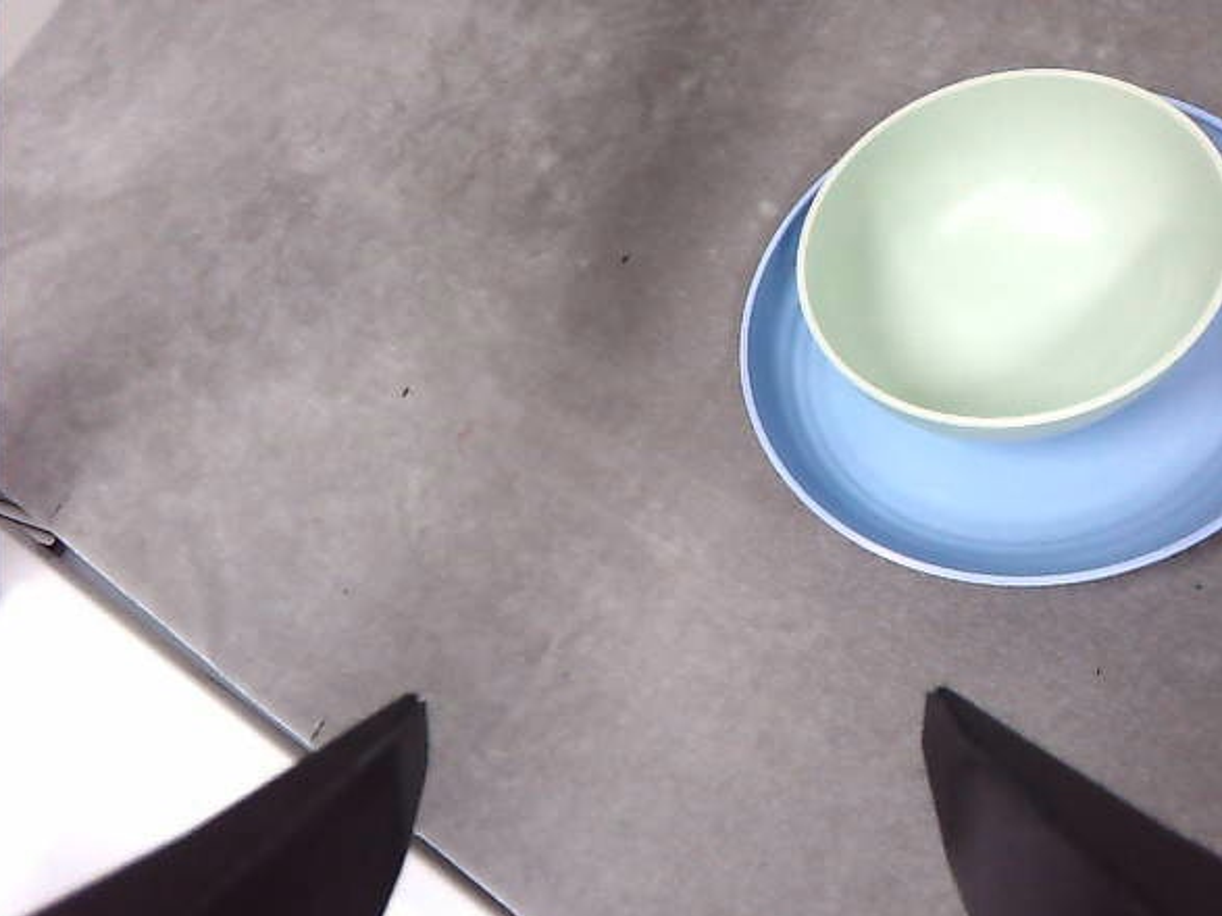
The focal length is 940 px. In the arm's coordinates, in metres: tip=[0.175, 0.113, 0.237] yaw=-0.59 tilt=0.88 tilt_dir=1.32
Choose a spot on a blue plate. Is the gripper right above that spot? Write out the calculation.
Blue plate: pixel (1033, 523)
Where the gripper would land: (917, 858)
Offset right in the picture: about 0.051 m
Offset up in the picture: about 0.109 m
Picture right, in the arm's axes = (cos(yaw), sin(yaw)) = (cos(-0.59), sin(-0.59)) = (0.831, -0.556)
Picture up, in the arm's axes = (-sin(yaw), cos(yaw)) = (0.556, 0.831)
Move = offset right * picture right + offset up * picture up = 0.051 * (0.831, -0.556) + 0.109 * (0.556, 0.831) = (0.103, 0.062) m
Target = tip + move = (0.175, 0.113) + (0.103, 0.062) = (0.278, 0.175) m
Distance to move = sqrt(0.103^2 + 0.062^2) = 0.120 m
Lined up (within 0.02 m)? 0.120 >= 0.02, so no
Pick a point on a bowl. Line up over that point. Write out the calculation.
Bowl: pixel (1016, 248)
Where the gripper would land: (917, 858)
Offset right in the picture: about 0.061 m
Offset up in the picture: about 0.221 m
Picture right, in the arm's axes = (cos(yaw), sin(yaw)) = (cos(-0.59), sin(-0.59)) = (0.831, -0.556)
Picture up, in the arm's axes = (-sin(yaw), cos(yaw)) = (0.556, 0.831)
Move = offset right * picture right + offset up * picture up = 0.061 * (0.831, -0.556) + 0.221 * (0.556, 0.831) = (0.174, 0.150) m
Target = tip + move = (0.175, 0.113) + (0.174, 0.150) = (0.349, 0.263) m
Distance to move = sqrt(0.174^2 + 0.150^2) = 0.230 m
Already lined up (within 0.02 m)? 0.230 >= 0.02, so no
